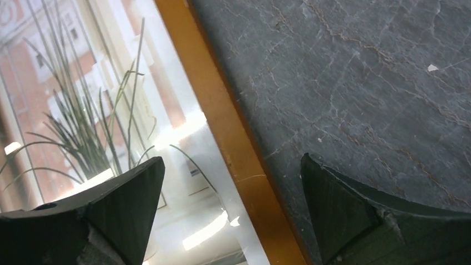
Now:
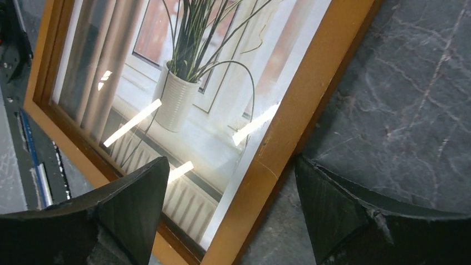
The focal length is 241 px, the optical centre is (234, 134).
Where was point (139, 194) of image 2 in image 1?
on the gripper
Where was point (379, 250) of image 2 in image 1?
on the gripper
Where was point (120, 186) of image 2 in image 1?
on the gripper
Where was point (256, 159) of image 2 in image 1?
moved
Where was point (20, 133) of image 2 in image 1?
out of view
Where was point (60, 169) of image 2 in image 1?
out of view
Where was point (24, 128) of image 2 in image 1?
out of view
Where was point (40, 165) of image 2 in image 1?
out of view
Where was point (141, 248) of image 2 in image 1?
on the gripper
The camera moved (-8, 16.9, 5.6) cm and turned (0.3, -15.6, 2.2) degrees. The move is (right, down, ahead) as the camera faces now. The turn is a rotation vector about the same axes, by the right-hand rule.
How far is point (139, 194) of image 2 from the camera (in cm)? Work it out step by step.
In image 1: it moves with the camera, so can't triangulate
Depth ≈ 10.3 cm
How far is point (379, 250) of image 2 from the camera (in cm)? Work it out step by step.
In image 1: it moves with the camera, so can't triangulate
Depth ≈ 6.4 cm
